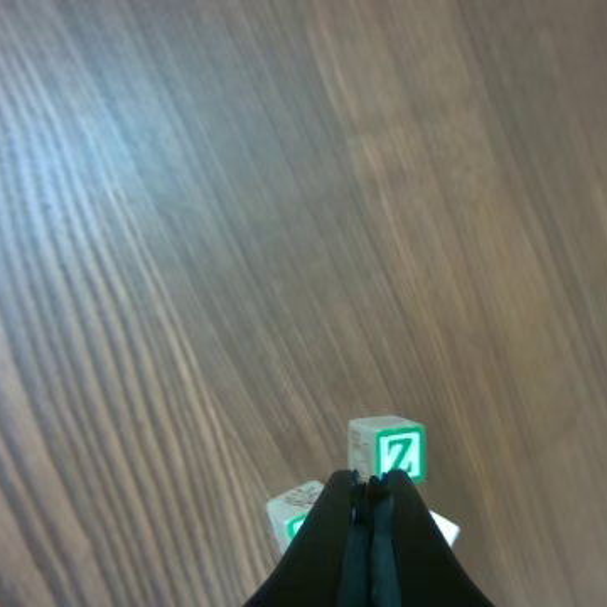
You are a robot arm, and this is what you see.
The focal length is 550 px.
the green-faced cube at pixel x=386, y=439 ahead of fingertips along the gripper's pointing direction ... 14.7cm
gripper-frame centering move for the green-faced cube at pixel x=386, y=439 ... right 0.6cm, down 11.0cm
